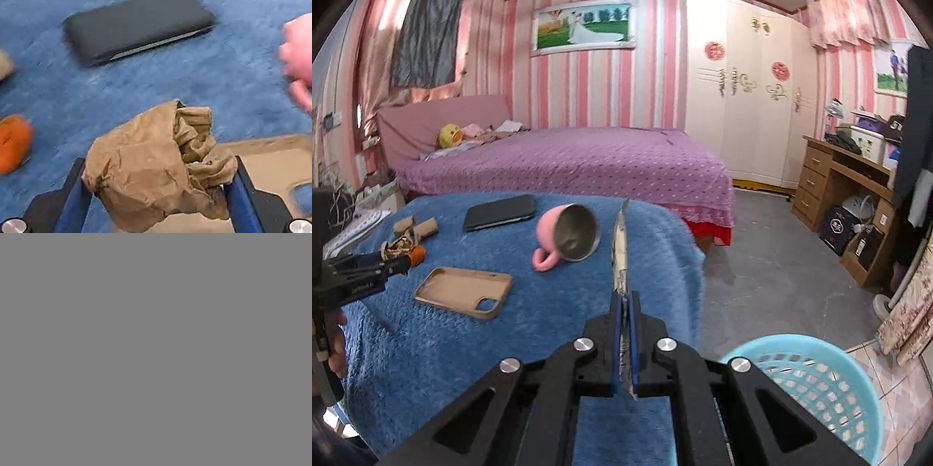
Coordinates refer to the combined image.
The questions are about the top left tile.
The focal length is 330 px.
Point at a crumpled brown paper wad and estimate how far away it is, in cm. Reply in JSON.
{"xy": [157, 172], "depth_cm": 9.7}
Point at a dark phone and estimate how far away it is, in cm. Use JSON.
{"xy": [138, 26], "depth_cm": 33.4}
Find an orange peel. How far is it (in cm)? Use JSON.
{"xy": [8, 143], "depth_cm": 20.5}
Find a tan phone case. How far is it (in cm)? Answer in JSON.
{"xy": [290, 167], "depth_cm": 21.0}
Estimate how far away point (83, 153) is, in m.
0.224
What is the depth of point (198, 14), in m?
0.353
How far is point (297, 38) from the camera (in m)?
0.271
